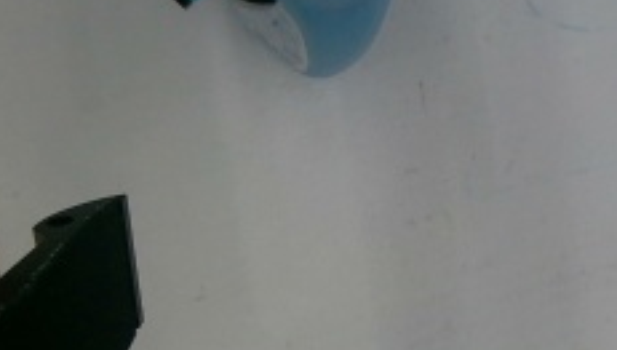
point column 30, row 89 depth estimate ... 30.6 cm
point column 166, row 313 to point column 86, row 193 dist ... 7.5 cm
distance point column 60, row 276 to point column 276, row 108 ... 23.3 cm
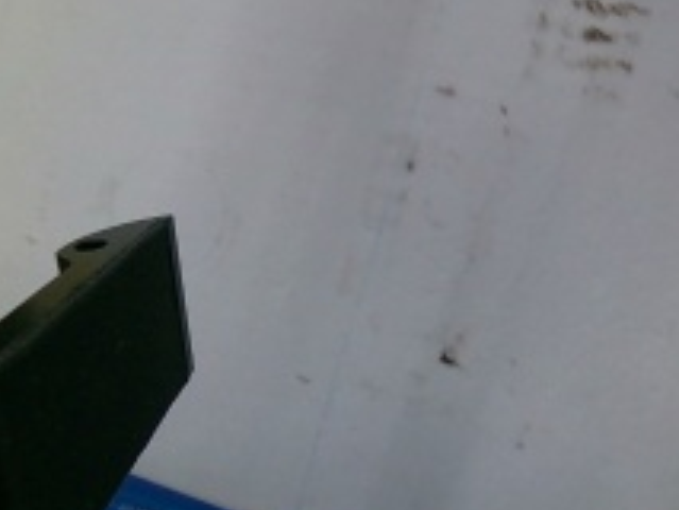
point column 444, row 336 depth estimate ... 26.4 cm
point column 444, row 336 to point column 677, row 23 dist ... 14.7 cm
distance point column 457, row 208 to point column 549, row 199 ... 3.5 cm
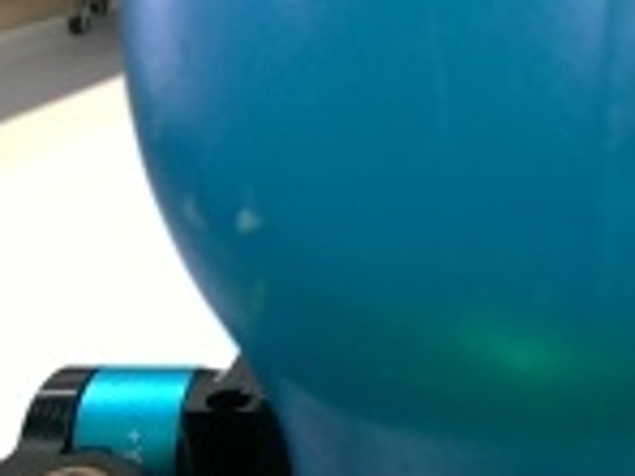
point column 568, row 83 depth estimate ... 4.7 cm
point column 57, row 216 to point column 178, row 310 dist ... 8.6 cm
distance point column 542, row 126 to point column 117, row 70 ... 248.3 cm
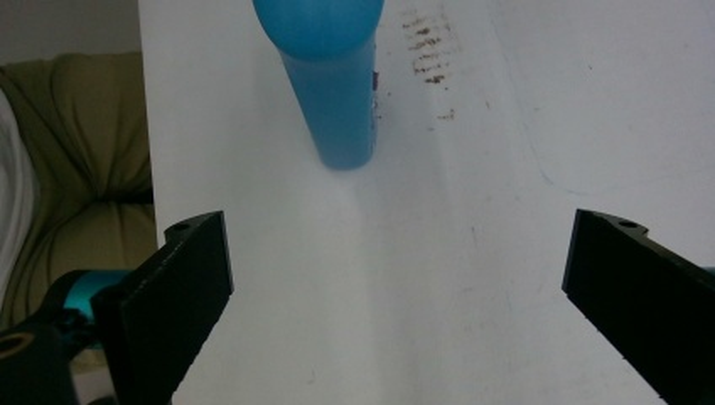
point column 112, row 142 depth estimate ... 44.6 cm
point column 112, row 142 to point column 363, row 282 dist ... 37.6 cm
distance point column 263, row 149 to point column 535, row 17 ... 25.4 cm
